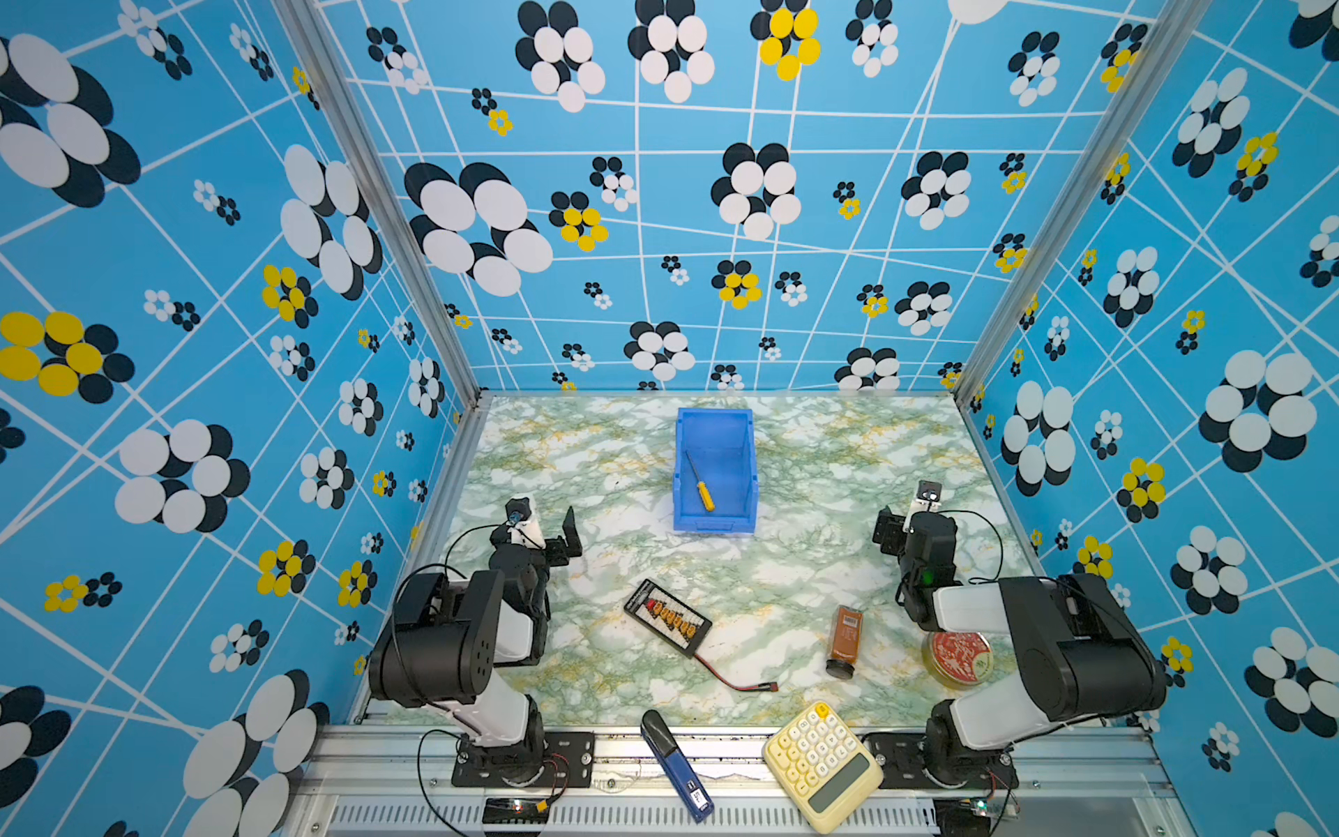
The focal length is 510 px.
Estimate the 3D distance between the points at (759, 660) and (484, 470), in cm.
67.1
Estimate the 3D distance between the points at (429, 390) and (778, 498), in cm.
77.0
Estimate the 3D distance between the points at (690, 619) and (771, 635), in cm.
14.0
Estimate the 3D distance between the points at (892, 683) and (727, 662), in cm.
26.3
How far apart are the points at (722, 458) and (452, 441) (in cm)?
63.2
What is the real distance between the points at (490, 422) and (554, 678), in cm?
59.8
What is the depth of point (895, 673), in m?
0.827
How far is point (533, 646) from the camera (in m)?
0.700
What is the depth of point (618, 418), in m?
1.180
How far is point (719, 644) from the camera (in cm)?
86.2
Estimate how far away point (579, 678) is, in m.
0.828
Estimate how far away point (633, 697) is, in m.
0.812
